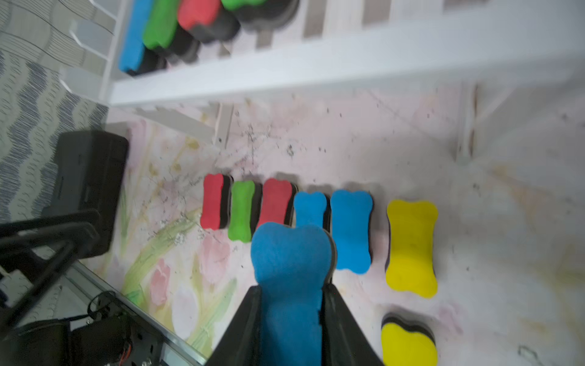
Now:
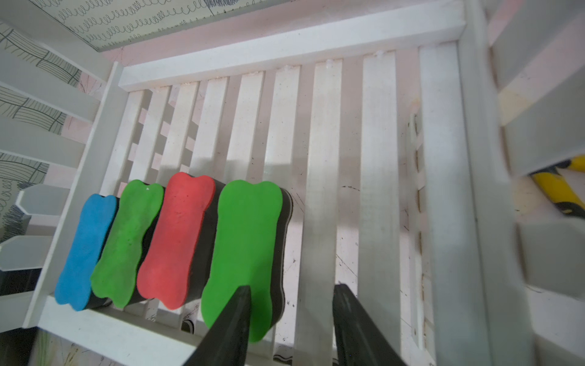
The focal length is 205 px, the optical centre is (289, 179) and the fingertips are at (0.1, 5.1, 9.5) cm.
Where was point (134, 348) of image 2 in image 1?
[177, 81]
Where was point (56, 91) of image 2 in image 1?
out of view
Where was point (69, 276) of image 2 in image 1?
[127, 48]
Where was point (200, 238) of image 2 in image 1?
out of view
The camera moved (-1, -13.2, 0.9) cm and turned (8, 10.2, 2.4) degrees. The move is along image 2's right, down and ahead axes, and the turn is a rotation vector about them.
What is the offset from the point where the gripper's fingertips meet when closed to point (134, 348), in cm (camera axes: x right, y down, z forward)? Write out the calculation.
Same point in image 1: (177, 81)
Lens distortion: small
With the camera's turn undone = (177, 81) rotated by (-8, -10.2, -2.4) degrees = (129, 110)
Shift in y = 110 − 348 = -238 px
Pixels from centre = 110 − 179 = -69 px
Depth = (focal length × move down − pixels from centre × move ahead) ÷ shift = (205 × (-13.2) − (-69) × 0.9) ÷ (-238) = (-2706 − (-62.1)) ÷ (-238) = -2643.9 ÷ (-238) = 11.1 cm
Right of the camera ≈ -8.4 cm
Down from the camera ≈ 8.6 cm
Offset = (right, down, depth) − fingertips = (-8.4, 8.6, 11.1) − (0.1, 5.1, 9.5) = (-8.5, 3.5, 1.6) cm
Would closing now pinch that exact spot? no
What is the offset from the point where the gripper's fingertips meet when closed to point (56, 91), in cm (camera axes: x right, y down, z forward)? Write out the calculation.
Same point in image 1: out of view, so can't triangulate
Estimated depth ≈ 15.9 cm
Right of the camera ≈ -18.2 cm
Down from the camera ≈ -6.3 cm
Offset = (right, down, depth) − fingertips = (-18.2, -6.3, 15.9) − (0.1, 5.1, 9.5) = (-18.3, -11.4, 6.4) cm
Would closing now pinch that exact spot? no
